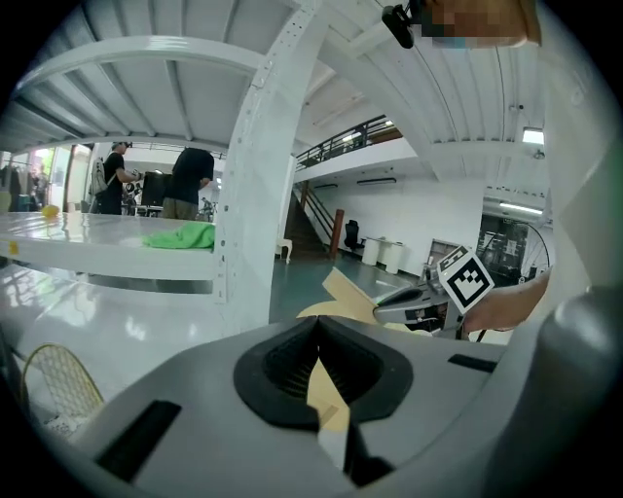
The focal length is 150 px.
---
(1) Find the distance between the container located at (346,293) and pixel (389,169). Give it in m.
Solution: 4.17
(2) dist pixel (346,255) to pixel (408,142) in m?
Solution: 3.44
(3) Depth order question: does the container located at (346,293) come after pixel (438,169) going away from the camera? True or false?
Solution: False.
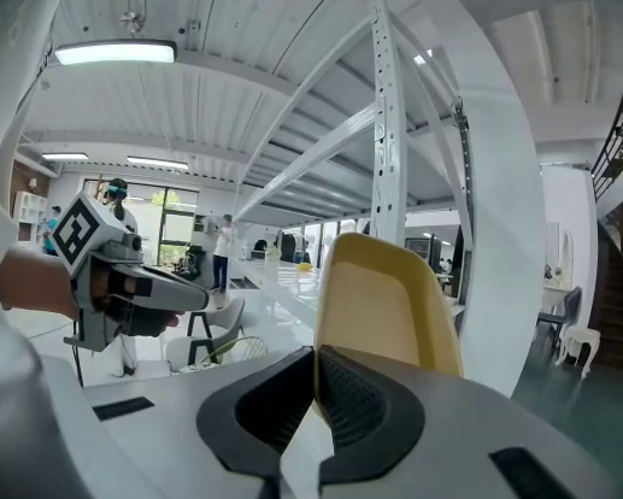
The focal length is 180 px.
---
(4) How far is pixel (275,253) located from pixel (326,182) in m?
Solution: 1.43
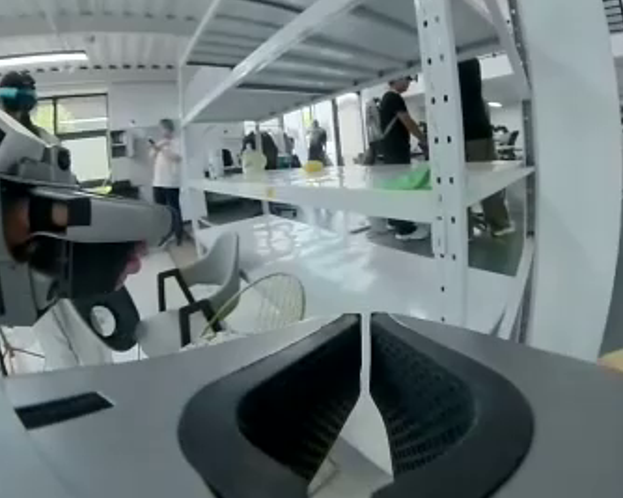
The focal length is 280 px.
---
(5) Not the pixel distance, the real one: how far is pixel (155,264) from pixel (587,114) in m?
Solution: 4.12
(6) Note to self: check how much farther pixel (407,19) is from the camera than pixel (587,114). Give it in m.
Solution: 0.12
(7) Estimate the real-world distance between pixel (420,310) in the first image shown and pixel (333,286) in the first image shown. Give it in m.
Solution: 0.17
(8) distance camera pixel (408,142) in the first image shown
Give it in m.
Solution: 1.77
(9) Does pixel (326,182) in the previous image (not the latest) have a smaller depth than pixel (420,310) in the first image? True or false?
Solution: False.
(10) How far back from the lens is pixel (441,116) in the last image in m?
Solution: 0.34
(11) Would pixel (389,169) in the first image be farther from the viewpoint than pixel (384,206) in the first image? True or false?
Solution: False.
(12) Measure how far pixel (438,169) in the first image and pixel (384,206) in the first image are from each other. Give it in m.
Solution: 1.78
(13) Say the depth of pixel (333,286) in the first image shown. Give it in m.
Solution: 0.30
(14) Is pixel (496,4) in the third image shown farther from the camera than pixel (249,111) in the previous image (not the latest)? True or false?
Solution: False.
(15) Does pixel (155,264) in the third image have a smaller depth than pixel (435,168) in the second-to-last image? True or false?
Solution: False.
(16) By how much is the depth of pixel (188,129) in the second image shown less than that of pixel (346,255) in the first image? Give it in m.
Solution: 2.34
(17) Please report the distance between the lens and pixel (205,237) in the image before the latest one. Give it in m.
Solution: 4.09
